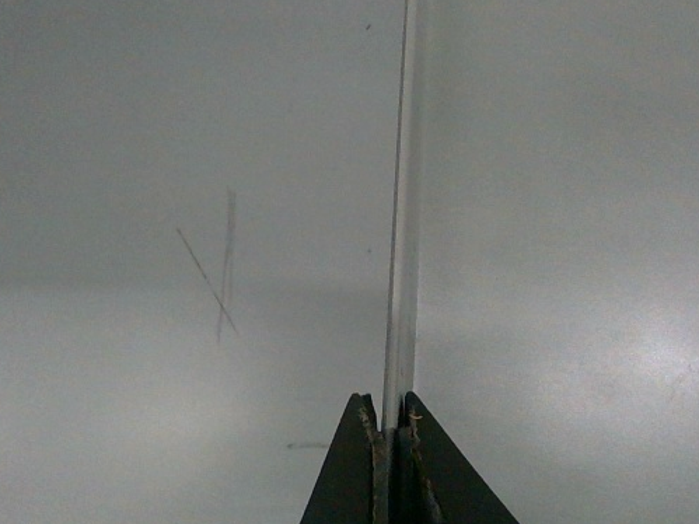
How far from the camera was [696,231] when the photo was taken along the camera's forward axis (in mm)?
126

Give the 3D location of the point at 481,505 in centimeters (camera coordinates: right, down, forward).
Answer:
(1.7, 3.1, 7.1)

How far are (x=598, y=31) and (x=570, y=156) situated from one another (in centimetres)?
3.4

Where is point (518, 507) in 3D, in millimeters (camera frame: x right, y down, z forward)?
(32, 46, 104)

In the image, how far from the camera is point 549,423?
0.365 feet

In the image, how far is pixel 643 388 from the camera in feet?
0.38

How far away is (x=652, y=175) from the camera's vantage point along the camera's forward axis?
12.9 centimetres

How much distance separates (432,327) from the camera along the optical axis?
114mm

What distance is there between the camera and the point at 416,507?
81 mm

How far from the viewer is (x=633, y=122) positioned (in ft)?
0.43

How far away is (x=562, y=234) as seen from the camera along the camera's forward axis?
12.2 centimetres

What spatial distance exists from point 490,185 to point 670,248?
41 mm

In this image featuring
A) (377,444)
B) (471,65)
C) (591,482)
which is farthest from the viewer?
(471,65)

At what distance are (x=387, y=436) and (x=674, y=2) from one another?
12.7 cm

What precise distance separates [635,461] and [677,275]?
41 millimetres

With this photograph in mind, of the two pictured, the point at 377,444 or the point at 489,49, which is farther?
the point at 489,49

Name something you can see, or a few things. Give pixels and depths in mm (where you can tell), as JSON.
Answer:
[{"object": "tray", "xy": [582, 219], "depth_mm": 124}, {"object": "grey floor", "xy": [79, 290]}]

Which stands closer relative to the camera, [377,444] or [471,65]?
[377,444]
